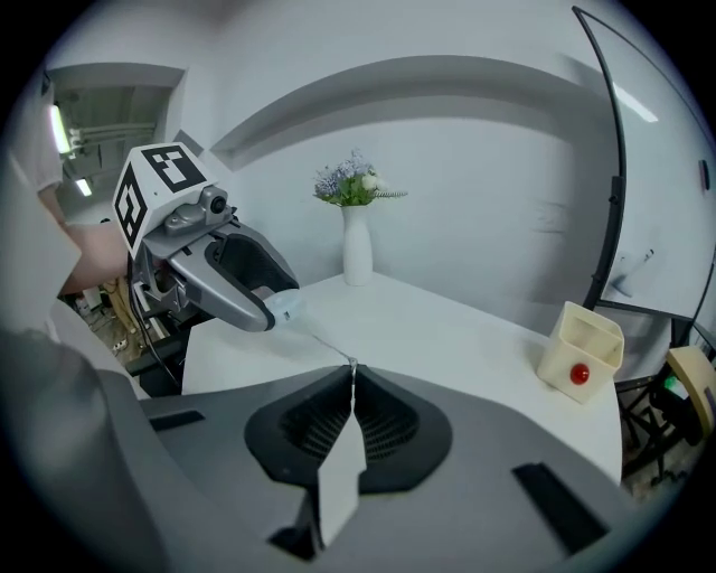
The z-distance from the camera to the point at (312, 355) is 0.283m.
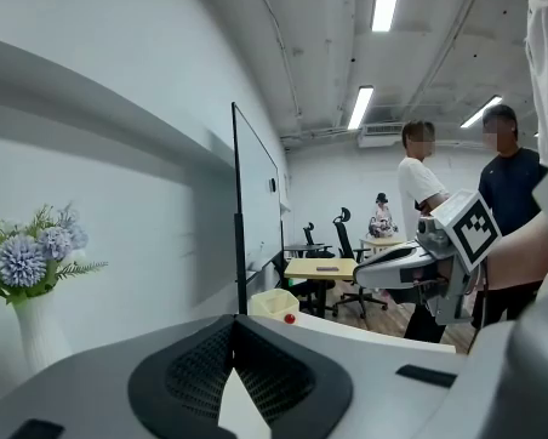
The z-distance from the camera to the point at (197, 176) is 0.987m.
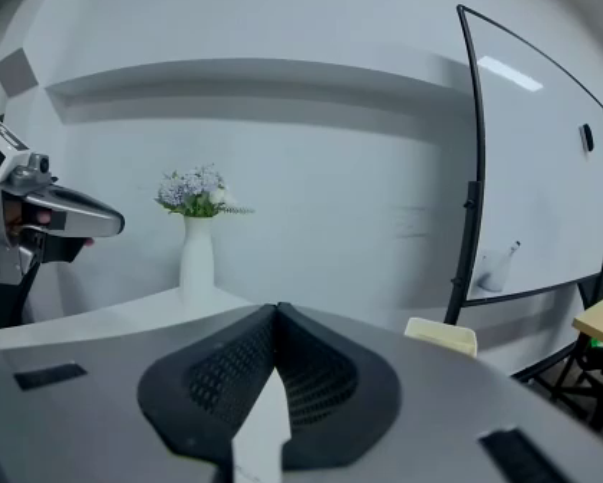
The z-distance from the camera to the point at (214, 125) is 0.674m.
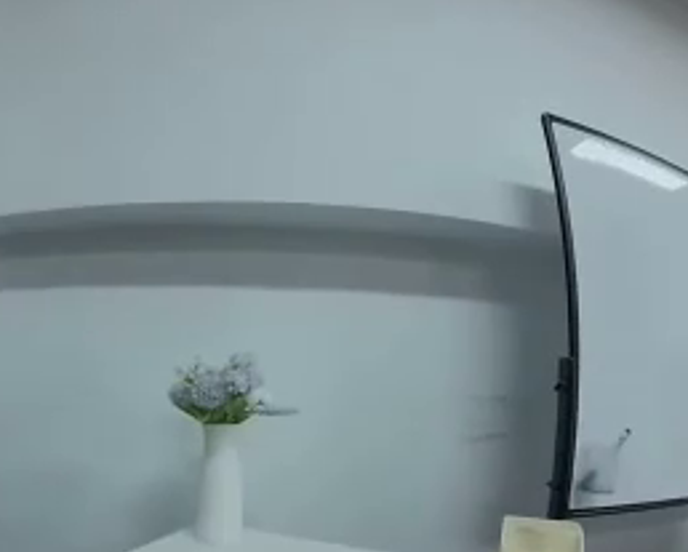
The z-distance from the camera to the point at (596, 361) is 0.849m.
